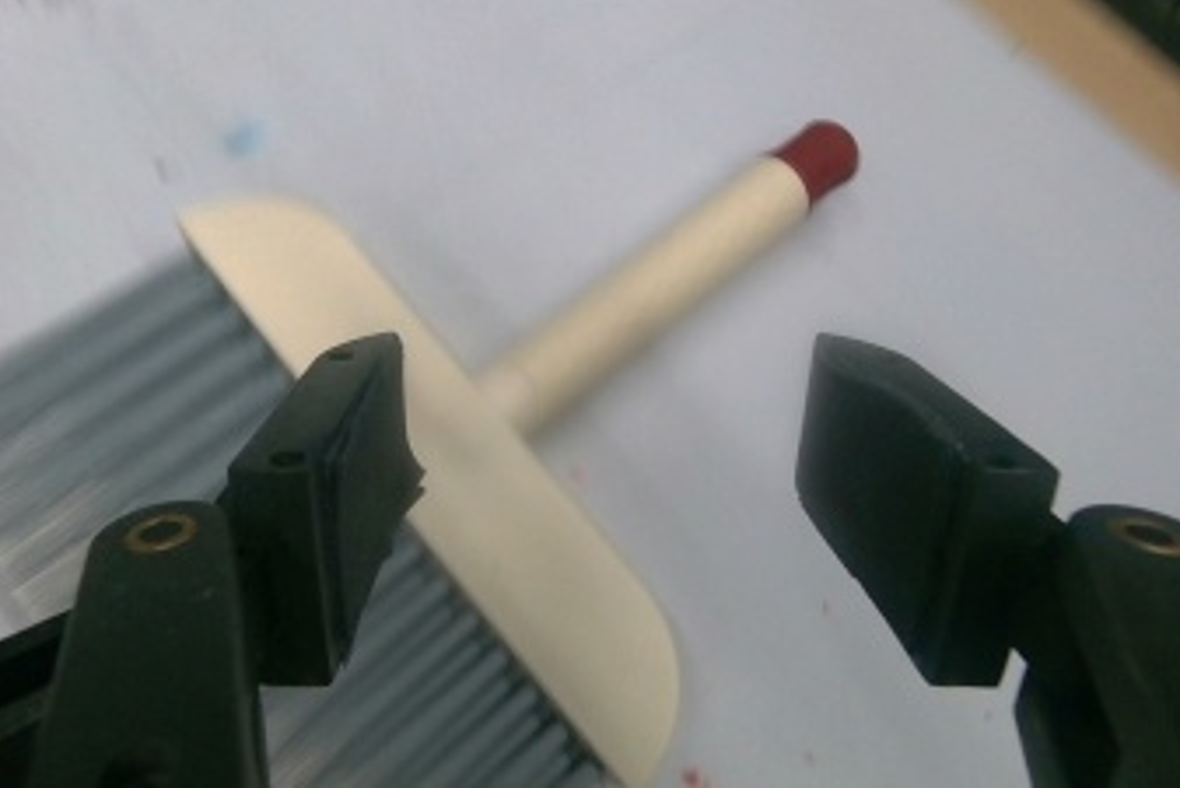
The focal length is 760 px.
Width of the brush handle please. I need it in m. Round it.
The brush handle is approximately 0.02 m in width.
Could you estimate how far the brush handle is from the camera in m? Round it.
The estimated depth of the brush handle from the camera is 0.20 m.
